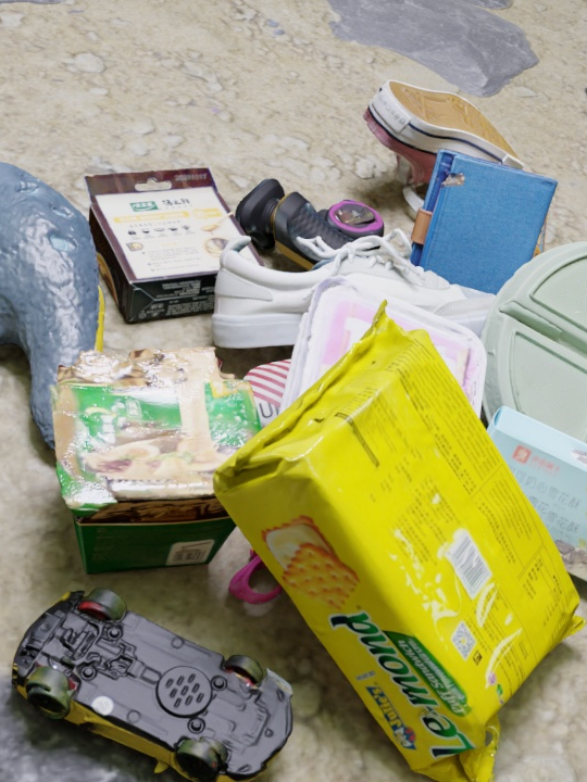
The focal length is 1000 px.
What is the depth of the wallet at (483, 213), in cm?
84.9
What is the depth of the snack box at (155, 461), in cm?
60.0
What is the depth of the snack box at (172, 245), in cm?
80.5
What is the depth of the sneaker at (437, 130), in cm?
98.7
